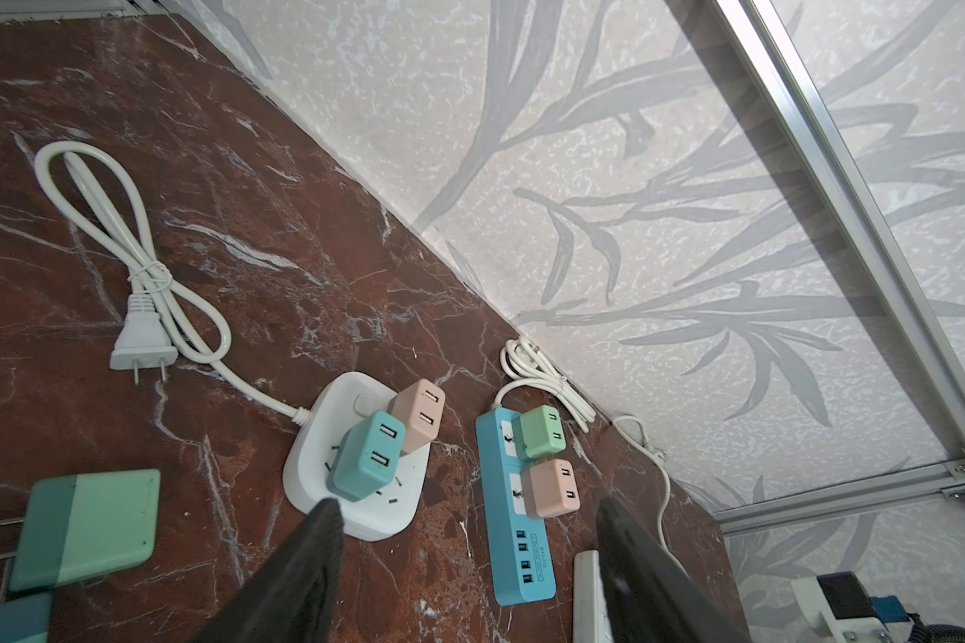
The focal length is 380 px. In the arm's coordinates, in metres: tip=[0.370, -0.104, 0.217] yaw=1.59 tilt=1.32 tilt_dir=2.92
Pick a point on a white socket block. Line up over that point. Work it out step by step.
White socket block: at (354, 396)
Where the gripper would land: (203, 614)
Offset right in the image ≈ 0.043 m
Offset up in the image ≈ 0.126 m
Image right, in the arm's axes = (cos(yaw), sin(yaw)) = (cos(1.59), sin(1.59)) = (-0.019, 1.000)
Image up, in the arm's axes = (-sin(yaw), cos(yaw)) = (-1.000, -0.019)
Move = offset right × image right + offset up × image up = 0.043 × (-0.019, 1.000) + 0.126 × (-1.000, -0.019) = (-0.127, 0.041) m
New position = tip + move = (0.370, -0.104) + (-0.127, 0.041) = (0.243, -0.063) m
Length of the move = √((-0.127)² + 0.041²) = 0.133 m
Lined up to begin with (within 0.02 m)? 0.133 ≥ 0.02, so no
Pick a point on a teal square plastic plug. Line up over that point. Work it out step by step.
Teal square plastic plug: at (368, 452)
Where the gripper would land: (203, 614)
Offset right in the image ≈ 0.040 m
Offset up in the image ≈ 0.070 m
Image right, in the arm's axes = (cos(yaw), sin(yaw)) = (cos(1.59), sin(1.59)) = (-0.019, 1.000)
Image up, in the arm's axes = (-sin(yaw), cos(yaw)) = (-1.000, -0.019)
Move = offset right × image right + offset up × image up = 0.040 × (-0.019, 1.000) + 0.070 × (-1.000, -0.019) = (-0.071, 0.039) m
New position = tip + move = (0.370, -0.104) + (-0.071, 0.039) = (0.299, -0.065) m
Length of the move = √((-0.071)² + 0.039²) = 0.081 m
Lined up to begin with (within 0.02 m)? 0.081 ≥ 0.02, so no
